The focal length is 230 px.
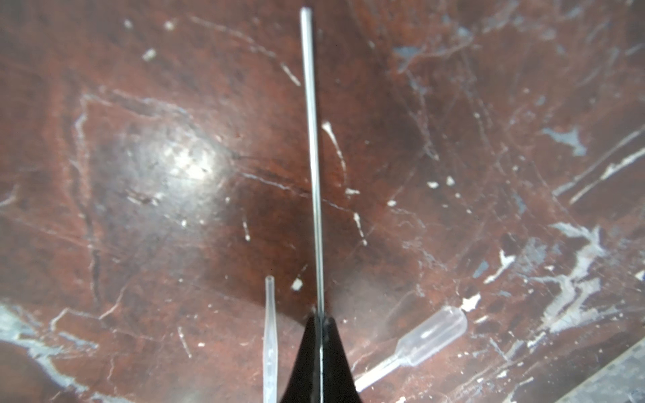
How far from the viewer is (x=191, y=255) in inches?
2.95

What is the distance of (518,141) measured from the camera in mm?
73

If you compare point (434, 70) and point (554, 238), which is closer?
point (434, 70)

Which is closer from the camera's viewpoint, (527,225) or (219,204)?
(219,204)

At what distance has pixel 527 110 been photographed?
0.226 ft

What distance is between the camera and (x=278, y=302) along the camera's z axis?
0.294 ft

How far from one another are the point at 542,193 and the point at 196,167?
0.119m

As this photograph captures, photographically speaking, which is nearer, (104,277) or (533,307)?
(104,277)

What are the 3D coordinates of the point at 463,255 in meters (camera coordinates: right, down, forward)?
(0.058, 0.021, 0.092)

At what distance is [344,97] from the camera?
0.060m

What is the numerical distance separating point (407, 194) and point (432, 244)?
0.025m

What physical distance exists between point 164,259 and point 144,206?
19mm

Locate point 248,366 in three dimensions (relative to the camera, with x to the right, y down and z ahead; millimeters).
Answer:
(-33, 71, 104)

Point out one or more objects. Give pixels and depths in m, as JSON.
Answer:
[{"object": "thin metal rod", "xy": [313, 157], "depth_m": 0.066}]

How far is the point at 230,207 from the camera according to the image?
0.069 m

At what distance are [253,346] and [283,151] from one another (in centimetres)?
8.3

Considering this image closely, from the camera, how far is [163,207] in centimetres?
6.7

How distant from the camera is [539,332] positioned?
5.01 inches
